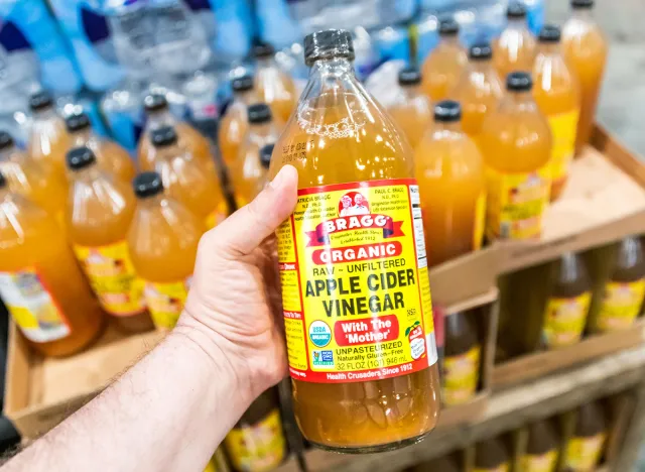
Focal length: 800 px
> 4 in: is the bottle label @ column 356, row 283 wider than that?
No
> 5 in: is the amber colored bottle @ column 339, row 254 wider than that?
No
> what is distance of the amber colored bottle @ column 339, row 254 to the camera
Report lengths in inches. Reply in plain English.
That's 17.8 in.
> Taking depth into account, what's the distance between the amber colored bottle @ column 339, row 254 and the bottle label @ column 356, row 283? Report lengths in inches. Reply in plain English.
About 0.8 in apart.
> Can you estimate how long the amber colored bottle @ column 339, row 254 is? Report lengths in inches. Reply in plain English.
My estimate is 9.7 in.
